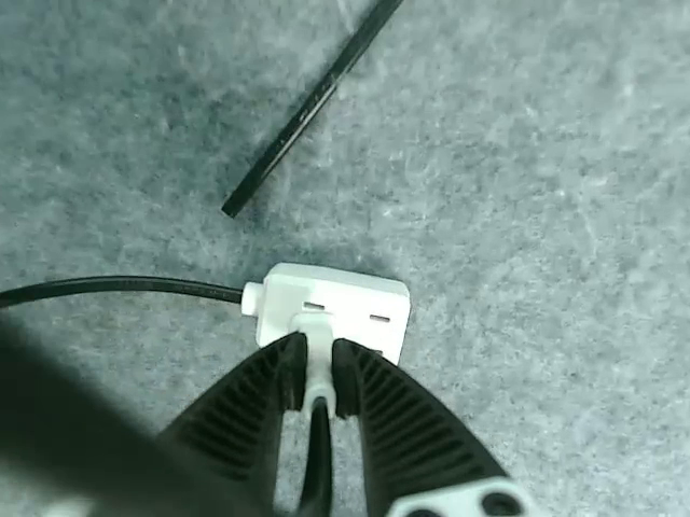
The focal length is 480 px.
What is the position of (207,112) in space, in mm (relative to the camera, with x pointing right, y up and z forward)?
(-49, 48, 158)

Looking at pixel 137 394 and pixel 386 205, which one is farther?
pixel 137 394

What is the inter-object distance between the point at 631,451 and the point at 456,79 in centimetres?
15.3

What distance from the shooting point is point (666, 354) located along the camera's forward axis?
0.176 m

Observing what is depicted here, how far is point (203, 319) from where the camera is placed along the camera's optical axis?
178 millimetres

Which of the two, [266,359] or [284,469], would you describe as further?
[284,469]

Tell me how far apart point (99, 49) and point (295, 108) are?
0.211ft

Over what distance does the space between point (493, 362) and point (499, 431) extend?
2.9 cm

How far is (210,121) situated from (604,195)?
0.432 feet

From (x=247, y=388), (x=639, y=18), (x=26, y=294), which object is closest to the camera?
(x=247, y=388)

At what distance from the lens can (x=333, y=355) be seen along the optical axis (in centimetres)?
12.6

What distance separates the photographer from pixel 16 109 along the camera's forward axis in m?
0.159

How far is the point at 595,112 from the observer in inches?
6.11

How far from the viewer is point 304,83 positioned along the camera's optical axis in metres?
0.155

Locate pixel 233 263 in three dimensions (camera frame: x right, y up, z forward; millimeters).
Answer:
(-44, -1, 171)

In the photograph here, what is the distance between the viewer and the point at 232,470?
0.084 metres

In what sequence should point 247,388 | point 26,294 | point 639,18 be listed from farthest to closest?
point 26,294, point 639,18, point 247,388

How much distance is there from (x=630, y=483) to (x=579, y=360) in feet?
0.192

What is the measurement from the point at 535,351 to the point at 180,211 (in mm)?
135

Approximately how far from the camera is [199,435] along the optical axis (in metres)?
0.089

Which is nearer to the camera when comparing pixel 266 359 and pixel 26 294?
pixel 266 359

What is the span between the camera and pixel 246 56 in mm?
154

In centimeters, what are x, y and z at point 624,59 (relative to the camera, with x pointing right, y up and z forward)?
(8.3, 6.2, 15.1)
